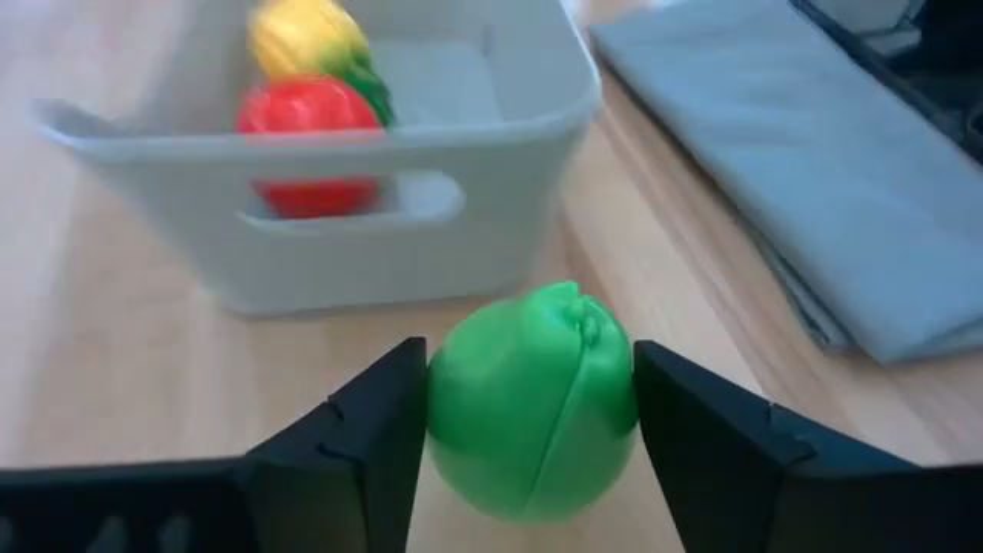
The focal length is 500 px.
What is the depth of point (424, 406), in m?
0.096
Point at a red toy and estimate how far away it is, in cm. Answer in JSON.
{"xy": [312, 102], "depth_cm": 17.8}
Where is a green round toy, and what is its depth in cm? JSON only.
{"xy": [533, 409], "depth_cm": 8.8}
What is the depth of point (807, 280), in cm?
18.7
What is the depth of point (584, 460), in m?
0.092
